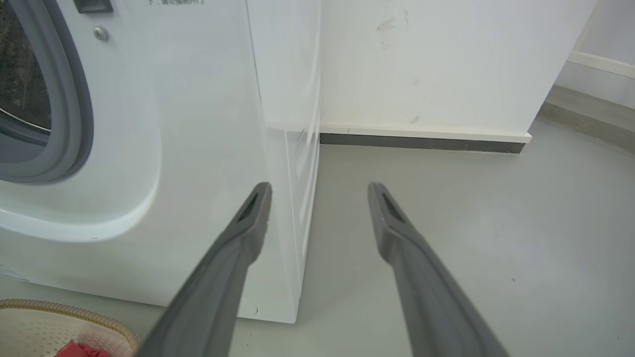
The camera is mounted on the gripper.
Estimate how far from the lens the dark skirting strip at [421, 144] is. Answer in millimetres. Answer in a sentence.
The estimated depth of the dark skirting strip at [421, 144] from the camera is 835 mm.
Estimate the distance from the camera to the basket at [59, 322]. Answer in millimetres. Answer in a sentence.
The estimated depth of the basket at [59, 322] from the camera is 324 mm.
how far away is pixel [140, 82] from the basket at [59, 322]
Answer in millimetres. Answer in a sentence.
The actual distance between the basket at [59, 322] and pixel [140, 82] is close to 399 mm.
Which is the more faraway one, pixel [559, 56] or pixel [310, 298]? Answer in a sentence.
Of pixel [559, 56] and pixel [310, 298], the one sitting further away is pixel [559, 56].
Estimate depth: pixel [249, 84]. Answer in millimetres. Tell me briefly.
In camera coordinates, pixel [249, 84] has a depth of 144 mm.
